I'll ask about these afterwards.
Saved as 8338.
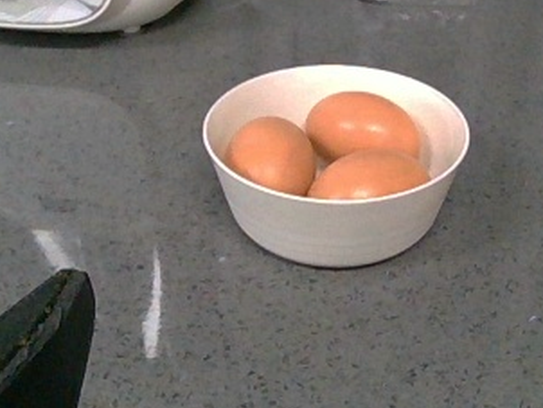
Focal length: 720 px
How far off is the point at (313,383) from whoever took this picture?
Maybe 26.5 centimeters.

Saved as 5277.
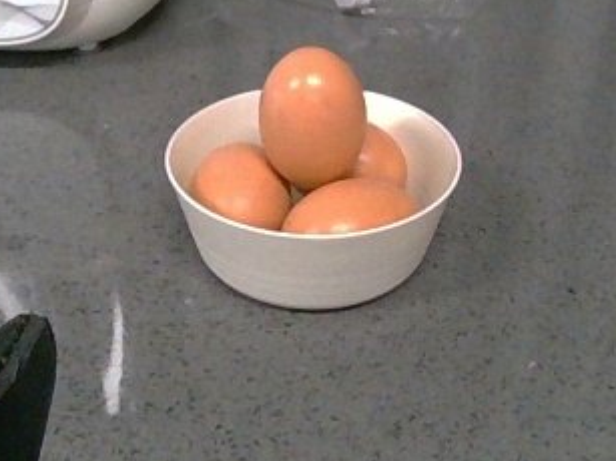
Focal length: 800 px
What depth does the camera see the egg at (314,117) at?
Its depth is about 30.2 centimeters.

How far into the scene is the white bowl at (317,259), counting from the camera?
It's 28.5 centimeters away.

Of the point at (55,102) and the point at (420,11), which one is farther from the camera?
The more distant is the point at (420,11).

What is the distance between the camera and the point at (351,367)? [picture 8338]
Looks like 27.1 centimeters.

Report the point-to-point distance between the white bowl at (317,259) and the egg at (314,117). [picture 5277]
5.6 centimeters or so.

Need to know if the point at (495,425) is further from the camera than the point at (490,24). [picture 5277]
No

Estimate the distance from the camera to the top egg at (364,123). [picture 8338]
Close to 33.6 centimeters.

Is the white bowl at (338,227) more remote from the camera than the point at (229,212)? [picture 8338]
No

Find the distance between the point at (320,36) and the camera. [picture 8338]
The depth is 51.2 centimeters.

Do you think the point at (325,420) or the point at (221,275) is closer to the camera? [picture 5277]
Going with the point at (325,420).

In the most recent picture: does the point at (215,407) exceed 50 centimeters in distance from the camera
No

